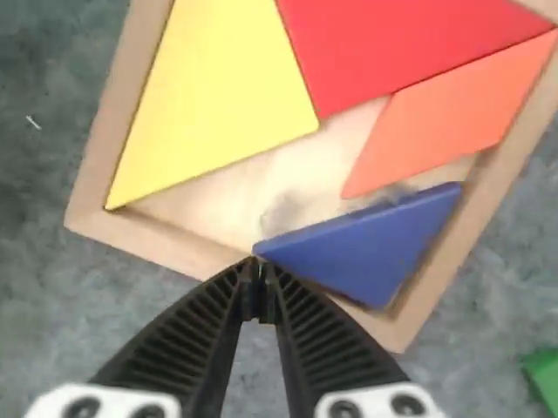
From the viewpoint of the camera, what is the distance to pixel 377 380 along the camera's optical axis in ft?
0.266

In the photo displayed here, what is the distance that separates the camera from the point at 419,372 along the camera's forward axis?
0.516 ft

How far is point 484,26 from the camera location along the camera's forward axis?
0.369ft

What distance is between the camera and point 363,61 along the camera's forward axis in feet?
0.378

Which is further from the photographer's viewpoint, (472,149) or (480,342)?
(480,342)

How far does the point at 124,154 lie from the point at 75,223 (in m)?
0.028

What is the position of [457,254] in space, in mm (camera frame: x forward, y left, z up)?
(134, -61, -17)

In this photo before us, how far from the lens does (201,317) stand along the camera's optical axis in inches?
3.99

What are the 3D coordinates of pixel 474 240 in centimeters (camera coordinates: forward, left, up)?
(13.3, -6.6, -1.2)

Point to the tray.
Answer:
(104,228)

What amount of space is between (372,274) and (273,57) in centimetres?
7.8

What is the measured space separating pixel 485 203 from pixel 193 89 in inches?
3.88

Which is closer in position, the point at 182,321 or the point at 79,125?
the point at 182,321

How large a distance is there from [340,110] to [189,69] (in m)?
0.046

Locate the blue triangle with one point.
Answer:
[366, 249]

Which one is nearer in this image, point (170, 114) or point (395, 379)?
point (395, 379)

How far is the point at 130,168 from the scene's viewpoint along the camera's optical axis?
0.124 m

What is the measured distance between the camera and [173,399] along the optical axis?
0.074 m

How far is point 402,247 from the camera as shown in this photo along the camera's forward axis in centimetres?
13.3
